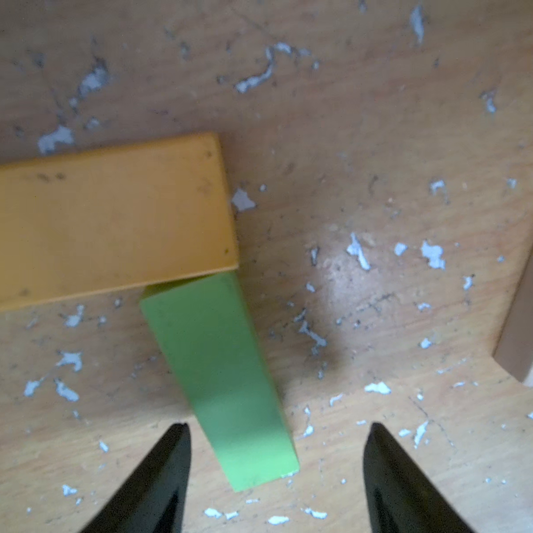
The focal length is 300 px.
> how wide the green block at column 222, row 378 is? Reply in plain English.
Approximately 2.5 cm.
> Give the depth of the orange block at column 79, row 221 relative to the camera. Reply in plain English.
It's 6.6 cm away.
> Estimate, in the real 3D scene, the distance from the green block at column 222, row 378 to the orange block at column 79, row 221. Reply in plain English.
They're about 5.2 cm apart.
